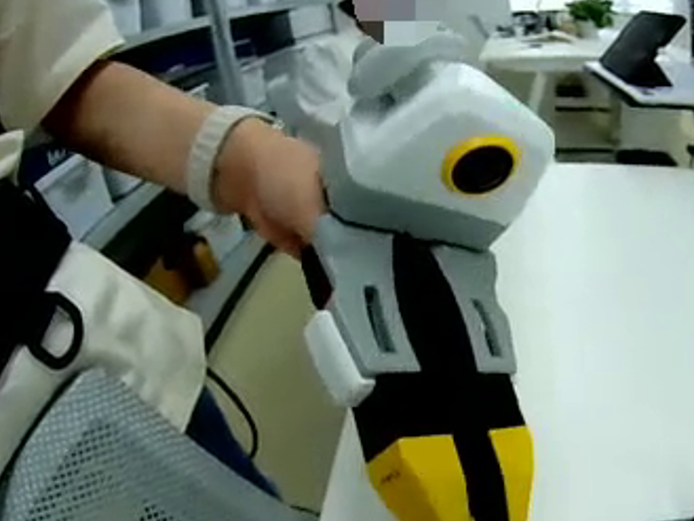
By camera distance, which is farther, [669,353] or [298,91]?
[298,91]

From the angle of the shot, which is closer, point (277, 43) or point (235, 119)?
point (235, 119)

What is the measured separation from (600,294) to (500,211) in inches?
8.46

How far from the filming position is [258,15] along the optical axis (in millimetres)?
2556

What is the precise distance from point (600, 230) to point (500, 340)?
1.014ft

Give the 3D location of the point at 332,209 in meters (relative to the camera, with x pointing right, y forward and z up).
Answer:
(-0.006, 0.178, 0.020)

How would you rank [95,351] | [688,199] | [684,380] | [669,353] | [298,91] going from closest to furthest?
1. [95,351]
2. [684,380]
3. [669,353]
4. [688,199]
5. [298,91]

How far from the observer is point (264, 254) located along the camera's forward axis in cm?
215.2

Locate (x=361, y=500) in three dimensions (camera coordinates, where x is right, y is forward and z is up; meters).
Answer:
(0.003, 0.231, -0.136)

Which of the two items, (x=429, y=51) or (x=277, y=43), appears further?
(x=277, y=43)

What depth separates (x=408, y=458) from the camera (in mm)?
119

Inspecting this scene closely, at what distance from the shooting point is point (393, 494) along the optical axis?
124 mm

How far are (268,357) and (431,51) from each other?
1.511 meters

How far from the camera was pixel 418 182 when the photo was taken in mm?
150

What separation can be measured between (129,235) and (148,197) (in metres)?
0.292

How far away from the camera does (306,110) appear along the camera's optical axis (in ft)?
2.809

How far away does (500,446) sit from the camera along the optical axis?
132mm

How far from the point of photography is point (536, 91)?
1.791m

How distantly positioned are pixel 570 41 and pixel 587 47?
33.3cm

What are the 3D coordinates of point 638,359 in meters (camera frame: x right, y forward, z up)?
(0.197, 0.252, -0.062)

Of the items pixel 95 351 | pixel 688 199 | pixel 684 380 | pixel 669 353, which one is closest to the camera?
pixel 95 351

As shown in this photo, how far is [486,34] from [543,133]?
159.99 inches

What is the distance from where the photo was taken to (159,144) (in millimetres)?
255
